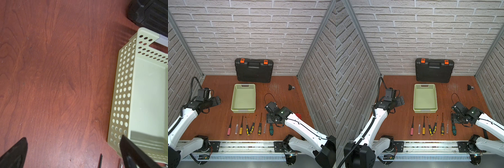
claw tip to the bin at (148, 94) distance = 0.32 meters
